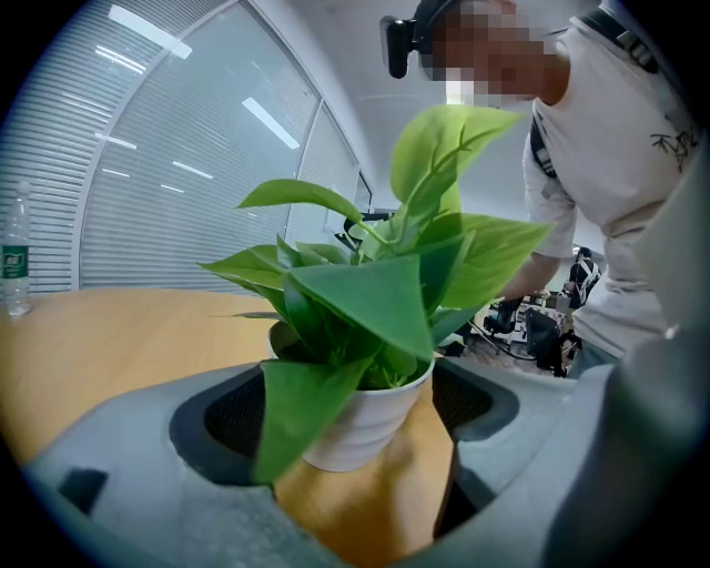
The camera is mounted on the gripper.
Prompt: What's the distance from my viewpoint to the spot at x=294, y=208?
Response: 1.168 metres

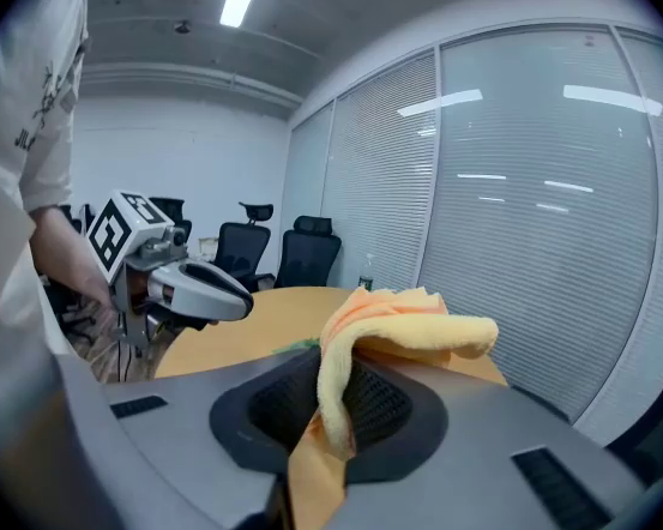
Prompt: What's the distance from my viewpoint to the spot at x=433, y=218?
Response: 0.889 metres

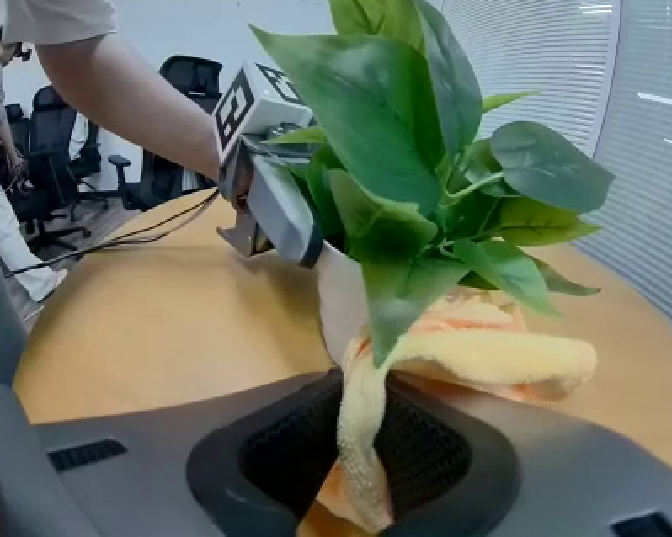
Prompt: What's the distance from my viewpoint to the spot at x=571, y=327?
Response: 0.241 metres

